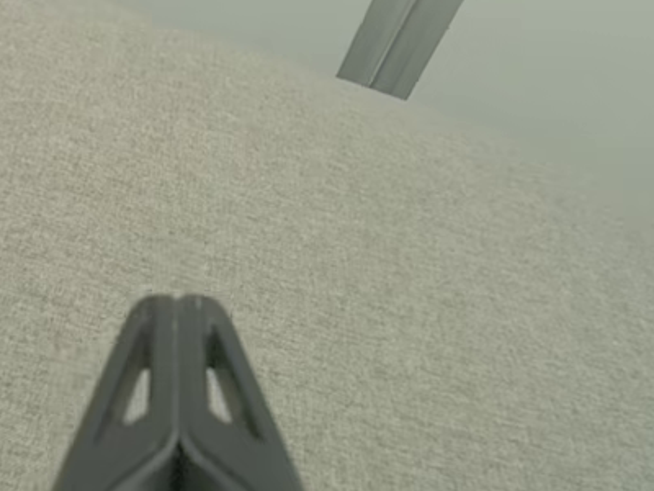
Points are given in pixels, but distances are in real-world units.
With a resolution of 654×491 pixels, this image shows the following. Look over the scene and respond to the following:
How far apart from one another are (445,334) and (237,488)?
0.226 metres

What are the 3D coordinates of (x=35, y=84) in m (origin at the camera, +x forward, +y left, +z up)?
(0.312, 0.118, 0.067)

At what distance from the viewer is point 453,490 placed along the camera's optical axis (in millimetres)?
240

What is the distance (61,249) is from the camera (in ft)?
0.795

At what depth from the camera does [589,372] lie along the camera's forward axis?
12.32 inches

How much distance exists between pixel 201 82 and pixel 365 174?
88 mm

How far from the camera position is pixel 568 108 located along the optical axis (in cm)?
83.0

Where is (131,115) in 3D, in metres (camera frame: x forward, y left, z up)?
(0.323, 0.080, 0.054)

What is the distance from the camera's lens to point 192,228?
27.8 centimetres

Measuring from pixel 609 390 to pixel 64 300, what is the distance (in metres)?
0.197

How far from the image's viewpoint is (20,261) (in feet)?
0.760

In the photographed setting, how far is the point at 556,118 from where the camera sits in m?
0.836

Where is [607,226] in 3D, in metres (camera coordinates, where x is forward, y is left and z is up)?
(0.428, -0.134, 0.009)

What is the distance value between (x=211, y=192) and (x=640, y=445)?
0.563 ft

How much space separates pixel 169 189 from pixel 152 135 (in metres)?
0.037

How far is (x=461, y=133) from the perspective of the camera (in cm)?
47.0

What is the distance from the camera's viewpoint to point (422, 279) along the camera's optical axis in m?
0.313

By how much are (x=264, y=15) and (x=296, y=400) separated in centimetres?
57.2
